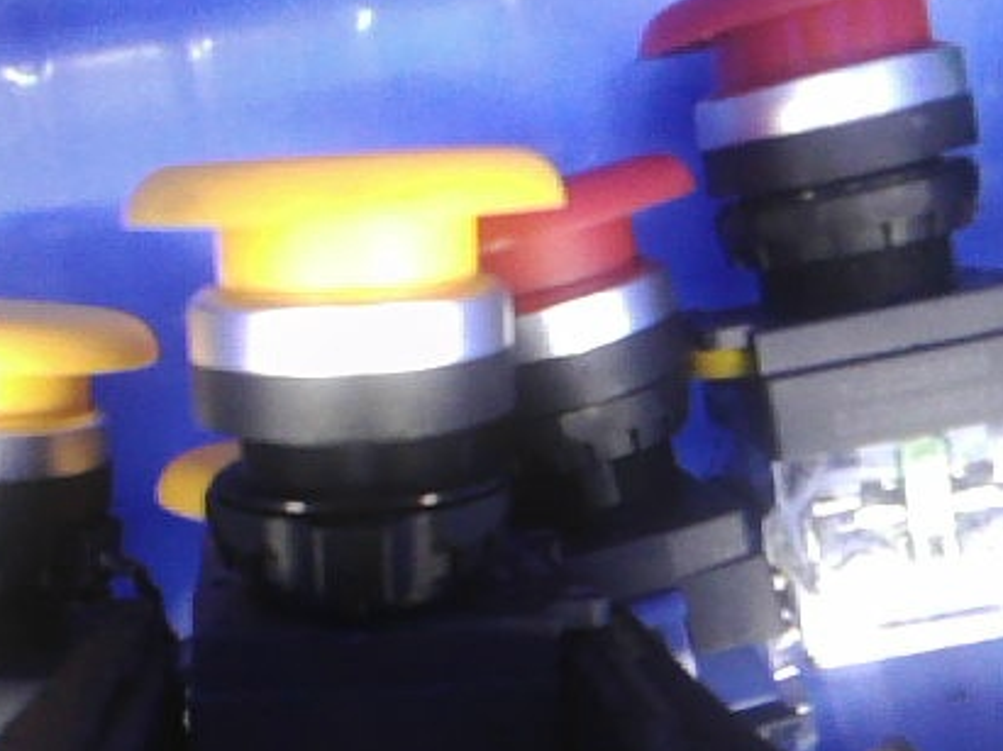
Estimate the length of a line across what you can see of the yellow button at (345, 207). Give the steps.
True span ~ 1.2 cm
Endpoints: (343, 156), (349, 297)
Apparent span = sqrt((349 - 343)**2 + (297 - 156)**2) = 141 px
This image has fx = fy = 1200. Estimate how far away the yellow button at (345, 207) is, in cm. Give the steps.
Depth = focal length * true span / apparent span = 1200 * 1.2 / 141 = 10.2 cm
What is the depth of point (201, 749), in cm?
10.6
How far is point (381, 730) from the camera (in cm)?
10.7
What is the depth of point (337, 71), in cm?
15.6
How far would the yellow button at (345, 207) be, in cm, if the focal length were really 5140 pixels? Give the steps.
Depth = focal length * true span / apparent span = 5140 * 1.2 / 141 = 43.7 cm
